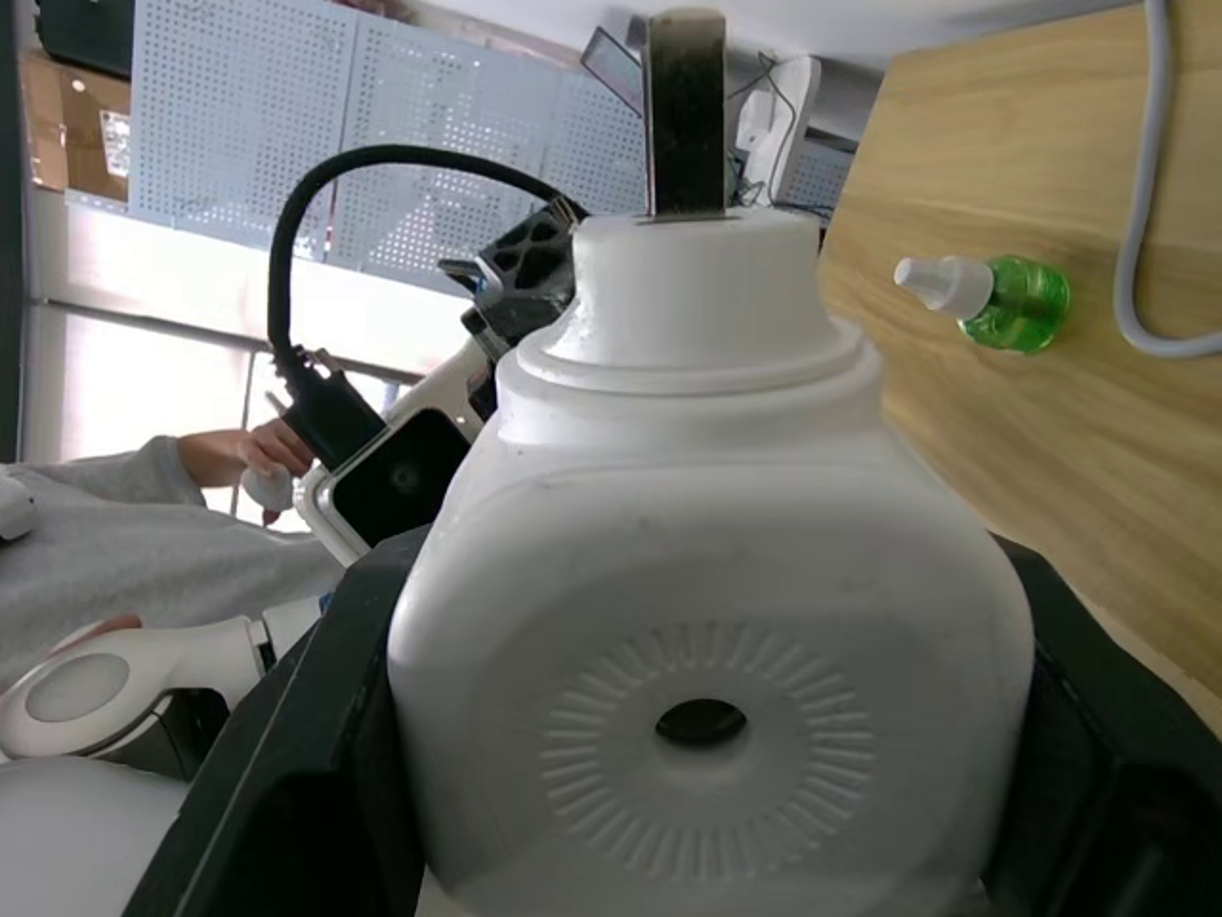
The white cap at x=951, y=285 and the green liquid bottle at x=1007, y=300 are 2.8 cm apart.
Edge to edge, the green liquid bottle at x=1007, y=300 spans 4.1 cm.
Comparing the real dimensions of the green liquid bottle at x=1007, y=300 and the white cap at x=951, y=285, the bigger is the green liquid bottle.
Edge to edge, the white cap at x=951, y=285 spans 2.7 cm.
